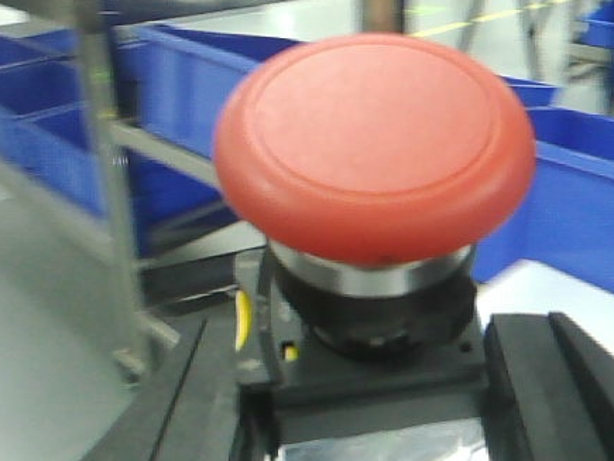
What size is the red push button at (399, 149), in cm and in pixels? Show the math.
True size ≈ 4.3 cm
Opposite edges: (215, 149), (534, 149)
Apparent size = 534 − 215 = 319 px
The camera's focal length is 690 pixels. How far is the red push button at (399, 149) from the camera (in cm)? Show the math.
Depth = focal length × true size / apparent size = 690 × 4.3 / 319 = 9.3 cm
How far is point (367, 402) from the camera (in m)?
0.102
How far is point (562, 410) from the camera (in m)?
0.090
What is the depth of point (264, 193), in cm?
8.6
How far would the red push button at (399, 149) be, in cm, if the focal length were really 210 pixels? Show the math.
Depth = focal length × true size / apparent size = 210 × 4.3 / 319 = 2.8 cm
